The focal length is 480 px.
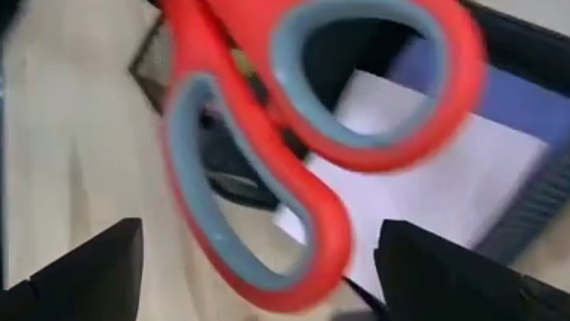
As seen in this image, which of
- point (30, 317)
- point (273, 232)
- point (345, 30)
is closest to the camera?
point (30, 317)

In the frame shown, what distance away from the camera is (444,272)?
0.269 ft

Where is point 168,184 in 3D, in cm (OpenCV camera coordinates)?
(-7.0, 1.4, 28.1)

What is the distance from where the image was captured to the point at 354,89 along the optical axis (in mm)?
205

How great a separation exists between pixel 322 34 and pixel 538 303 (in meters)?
0.145

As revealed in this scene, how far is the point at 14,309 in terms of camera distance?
2.34 inches

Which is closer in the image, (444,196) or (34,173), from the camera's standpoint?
(444,196)

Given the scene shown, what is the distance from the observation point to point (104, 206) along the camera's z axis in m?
0.317

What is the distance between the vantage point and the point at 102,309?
2.93 inches

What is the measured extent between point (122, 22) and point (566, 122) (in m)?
0.300

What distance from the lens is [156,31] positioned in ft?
1.050

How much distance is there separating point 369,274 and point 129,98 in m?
0.218

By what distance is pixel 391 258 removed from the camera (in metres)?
0.099

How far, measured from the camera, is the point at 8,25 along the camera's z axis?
0.577 ft

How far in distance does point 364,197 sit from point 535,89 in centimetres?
6.5

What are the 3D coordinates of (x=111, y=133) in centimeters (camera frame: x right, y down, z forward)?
(-12.3, -1.9, 32.8)

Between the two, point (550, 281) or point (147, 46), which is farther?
point (147, 46)

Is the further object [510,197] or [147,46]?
[147,46]

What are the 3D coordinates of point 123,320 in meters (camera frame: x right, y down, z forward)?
(-0.030, 0.030, 0.086)

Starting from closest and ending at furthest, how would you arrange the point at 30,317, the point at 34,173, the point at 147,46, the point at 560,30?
the point at 30,317 → the point at 560,30 → the point at 147,46 → the point at 34,173

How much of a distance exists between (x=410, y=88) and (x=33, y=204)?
1.066 feet

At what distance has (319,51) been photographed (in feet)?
0.652

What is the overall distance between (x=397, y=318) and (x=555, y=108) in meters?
0.093
